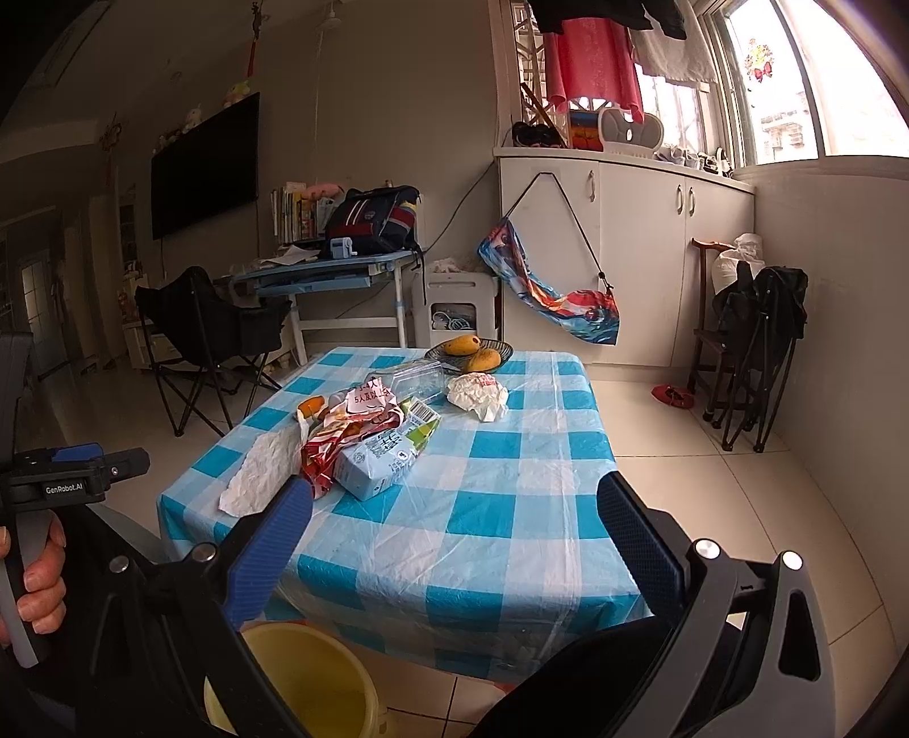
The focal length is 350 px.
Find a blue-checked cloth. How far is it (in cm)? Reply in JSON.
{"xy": [484, 562], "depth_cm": 24.3}
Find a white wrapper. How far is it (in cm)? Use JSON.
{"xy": [478, 393], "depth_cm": 46.4}
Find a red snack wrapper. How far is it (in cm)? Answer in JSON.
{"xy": [367, 411], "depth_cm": 37.1}
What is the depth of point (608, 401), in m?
1.342
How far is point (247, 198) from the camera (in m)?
1.571
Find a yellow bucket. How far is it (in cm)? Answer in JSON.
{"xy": [279, 646], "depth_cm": 31.9}
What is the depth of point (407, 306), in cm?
158.3
